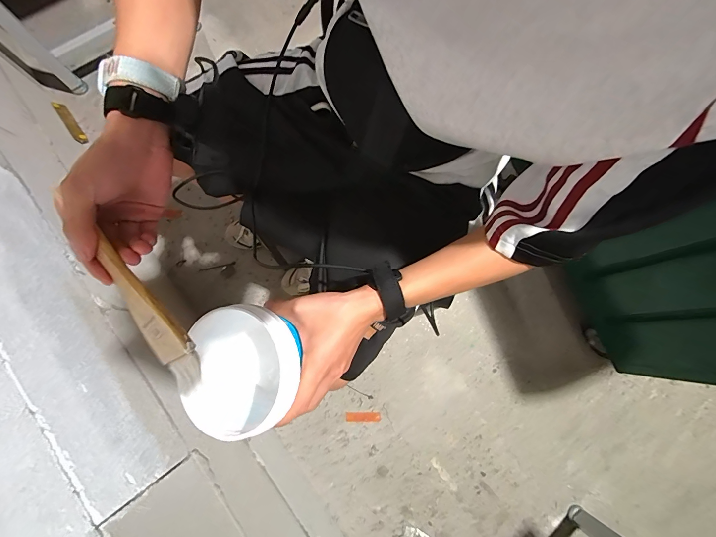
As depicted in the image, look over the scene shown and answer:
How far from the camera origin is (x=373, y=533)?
81.3cm

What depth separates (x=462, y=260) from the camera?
1.134ft

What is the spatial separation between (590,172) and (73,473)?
559 mm

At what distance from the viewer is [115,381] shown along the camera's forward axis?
1.553 feet

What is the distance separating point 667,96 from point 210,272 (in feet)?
3.234

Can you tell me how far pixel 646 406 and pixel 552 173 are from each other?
870 millimetres

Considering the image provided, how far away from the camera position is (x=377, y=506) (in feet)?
2.702

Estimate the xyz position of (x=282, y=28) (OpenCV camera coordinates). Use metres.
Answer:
(-0.270, -0.856, 1.175)

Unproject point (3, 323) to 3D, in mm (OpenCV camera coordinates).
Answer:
(-410, 64, 380)

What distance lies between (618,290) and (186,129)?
846 millimetres

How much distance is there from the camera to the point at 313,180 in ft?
1.674

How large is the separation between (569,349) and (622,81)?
87.8 centimetres

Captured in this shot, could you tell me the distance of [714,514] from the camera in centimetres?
75.3

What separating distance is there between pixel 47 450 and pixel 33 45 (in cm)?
148.3

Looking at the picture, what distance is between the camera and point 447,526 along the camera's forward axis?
80.1 centimetres

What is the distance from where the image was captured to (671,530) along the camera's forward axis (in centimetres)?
76.5

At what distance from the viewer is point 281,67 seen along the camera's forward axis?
0.467m

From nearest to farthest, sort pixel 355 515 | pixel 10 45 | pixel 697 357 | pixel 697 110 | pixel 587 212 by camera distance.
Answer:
pixel 697 110 < pixel 587 212 < pixel 697 357 < pixel 355 515 < pixel 10 45

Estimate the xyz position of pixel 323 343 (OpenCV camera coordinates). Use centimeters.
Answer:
(-3.5, 7.5, 33.2)

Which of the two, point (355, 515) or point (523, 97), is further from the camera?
point (355, 515)

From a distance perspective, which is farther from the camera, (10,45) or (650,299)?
(10,45)

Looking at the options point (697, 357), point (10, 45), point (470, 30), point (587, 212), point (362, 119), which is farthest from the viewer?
point (10, 45)

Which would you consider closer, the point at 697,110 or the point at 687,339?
the point at 697,110
